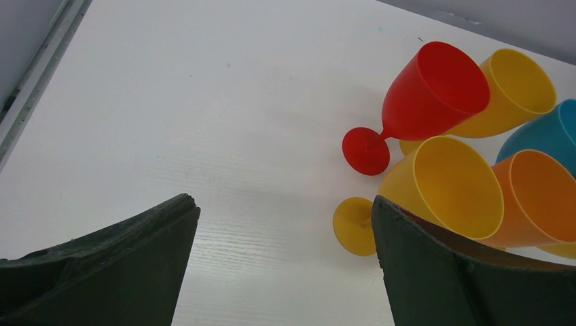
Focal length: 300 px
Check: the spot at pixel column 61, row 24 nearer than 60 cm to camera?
yes
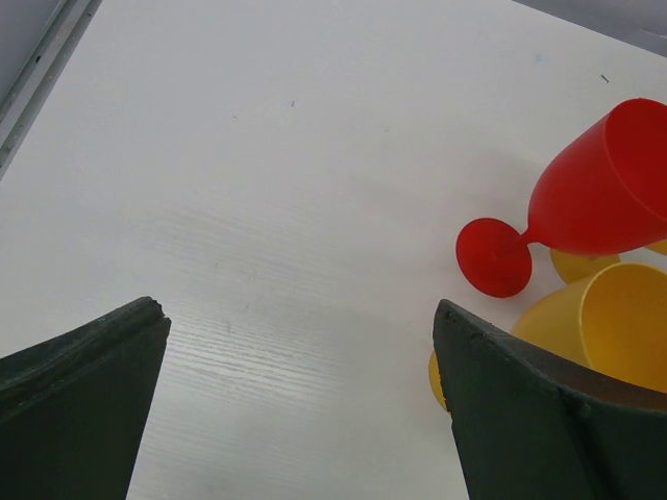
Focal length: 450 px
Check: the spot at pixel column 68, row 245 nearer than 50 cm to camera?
yes
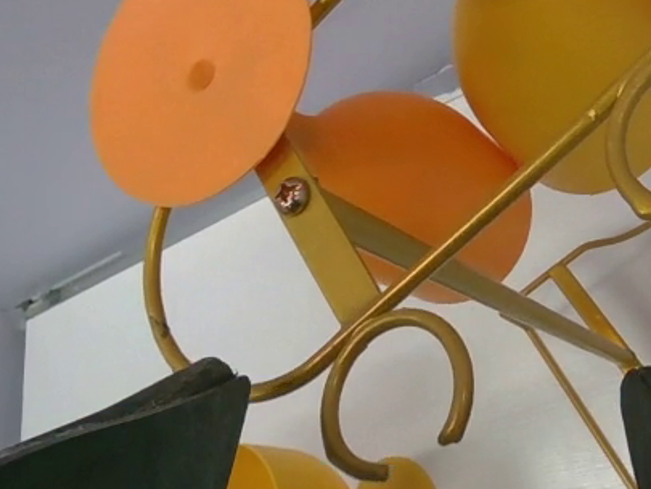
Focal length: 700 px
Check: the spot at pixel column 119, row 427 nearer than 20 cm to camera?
yes
